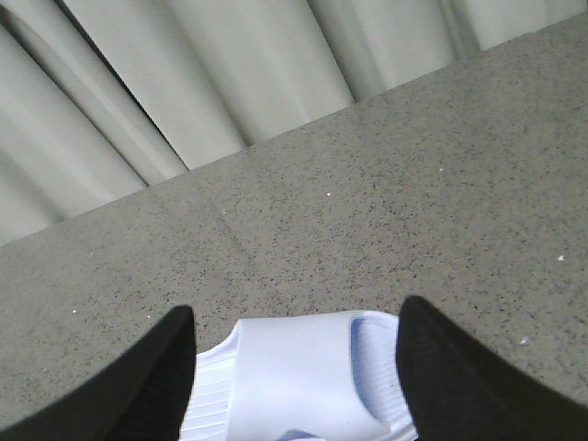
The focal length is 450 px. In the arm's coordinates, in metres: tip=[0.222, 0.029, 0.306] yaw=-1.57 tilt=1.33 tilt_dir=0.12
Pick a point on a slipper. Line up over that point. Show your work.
Slipper: pixel (295, 377)
Spot straight below the gripper: below the picture
Gap right in the picture: about -0.066 m
Gap up in the picture: about 0.086 m
Picture right, in the arm's axes = (cos(yaw), sin(yaw)) = (cos(-1.57), sin(-1.57)) = (0.001, -1.000)
Picture up, in the arm's axes = (-sin(yaw), cos(yaw)) = (1.000, 0.001)
Move = gap right * picture right + gap up * picture up = -0.066 * (0.001, -1.000) + 0.086 * (1.000, 0.001) = (0.086, 0.066) m
Target = tip + move = (0.222, 0.029) + (0.086, 0.066) = (0.308, 0.095) m
Distance to move = sqrt(0.086^2 + 0.066^2) = 0.108 m
Lined up before the move (within 0.02 m)? 0.108 >= 0.02, so no
